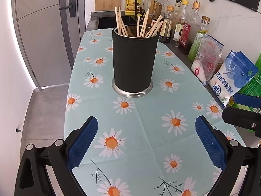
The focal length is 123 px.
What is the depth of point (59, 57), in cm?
116.6
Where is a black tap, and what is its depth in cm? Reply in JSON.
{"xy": [136, 3], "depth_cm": 93.1}
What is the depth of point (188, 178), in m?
0.18
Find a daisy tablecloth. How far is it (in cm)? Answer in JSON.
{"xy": [147, 129], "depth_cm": 25.9}
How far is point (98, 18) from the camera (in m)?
0.92
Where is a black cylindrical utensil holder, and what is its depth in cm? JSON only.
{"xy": [135, 61], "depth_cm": 25.9}
